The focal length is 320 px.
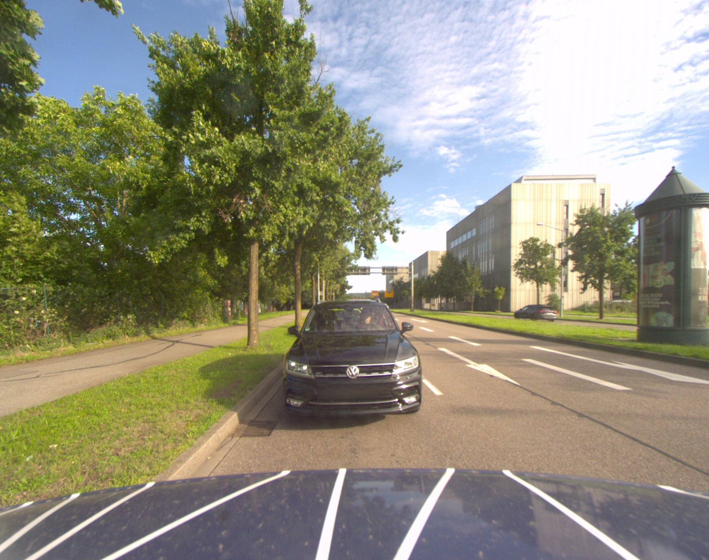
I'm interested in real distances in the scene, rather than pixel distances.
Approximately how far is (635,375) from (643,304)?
4.76 metres

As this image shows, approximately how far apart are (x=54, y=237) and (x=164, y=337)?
8.20 meters

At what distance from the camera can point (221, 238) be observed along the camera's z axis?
11726mm

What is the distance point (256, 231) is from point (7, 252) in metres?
6.86

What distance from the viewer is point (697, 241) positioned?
31.4 ft

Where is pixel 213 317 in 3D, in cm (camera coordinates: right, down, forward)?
(-872, 235, 1913)

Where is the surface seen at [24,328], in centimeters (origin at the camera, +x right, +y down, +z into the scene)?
(-837, 122, 767)

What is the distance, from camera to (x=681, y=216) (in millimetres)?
9719

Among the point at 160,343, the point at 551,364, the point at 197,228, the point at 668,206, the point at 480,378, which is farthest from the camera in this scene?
the point at 160,343

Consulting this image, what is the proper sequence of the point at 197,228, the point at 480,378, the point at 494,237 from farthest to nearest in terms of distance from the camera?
the point at 494,237, the point at 197,228, the point at 480,378

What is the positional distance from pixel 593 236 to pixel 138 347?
34387 millimetres

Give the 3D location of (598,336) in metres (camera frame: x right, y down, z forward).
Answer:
(9.17, 2.17, 12.28)

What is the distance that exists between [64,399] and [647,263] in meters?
15.2

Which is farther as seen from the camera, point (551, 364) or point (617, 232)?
point (617, 232)

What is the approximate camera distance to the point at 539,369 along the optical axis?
7571 millimetres

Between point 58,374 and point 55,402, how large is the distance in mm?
2449

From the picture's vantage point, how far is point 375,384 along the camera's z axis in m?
3.59

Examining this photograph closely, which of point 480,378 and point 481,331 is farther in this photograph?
point 481,331

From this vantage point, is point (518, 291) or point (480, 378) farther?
point (518, 291)

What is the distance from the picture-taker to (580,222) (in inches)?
1197

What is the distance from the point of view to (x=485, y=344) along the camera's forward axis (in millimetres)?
12181

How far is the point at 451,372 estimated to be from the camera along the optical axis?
7.44 m

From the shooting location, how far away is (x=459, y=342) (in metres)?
13.0
